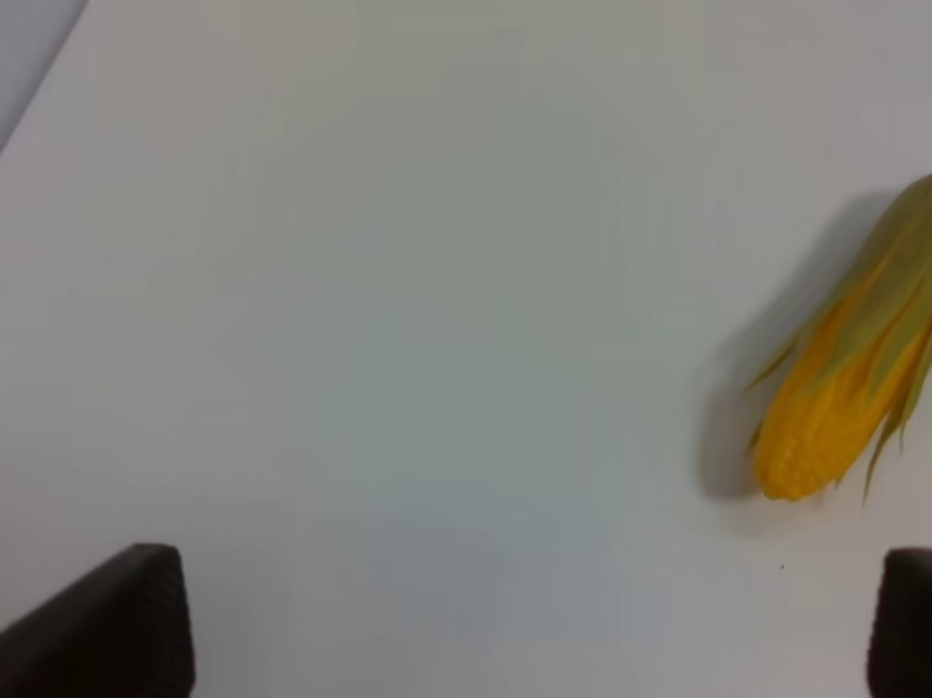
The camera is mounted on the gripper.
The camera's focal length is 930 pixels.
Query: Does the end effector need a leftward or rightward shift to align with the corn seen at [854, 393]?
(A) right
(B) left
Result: A
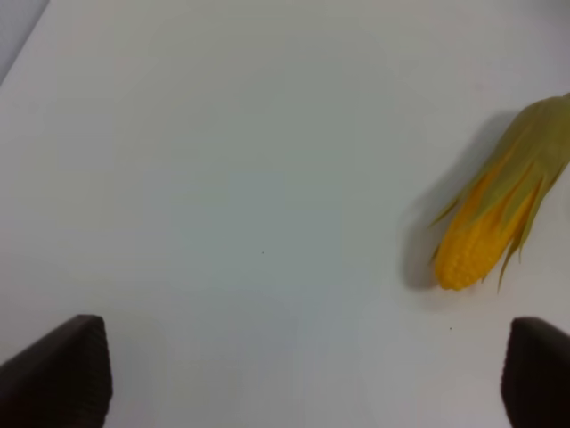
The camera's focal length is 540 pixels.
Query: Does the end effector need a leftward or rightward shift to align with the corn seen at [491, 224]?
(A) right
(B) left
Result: A
